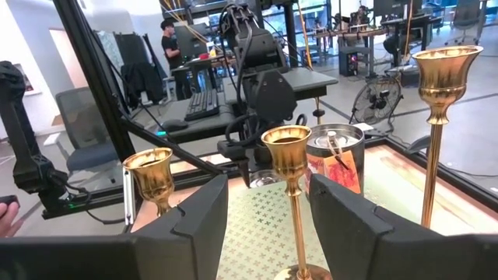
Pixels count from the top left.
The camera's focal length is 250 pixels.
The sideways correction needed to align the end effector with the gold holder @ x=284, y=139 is 14 mm to the right.
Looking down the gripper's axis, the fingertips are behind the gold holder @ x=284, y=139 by 62 mm.
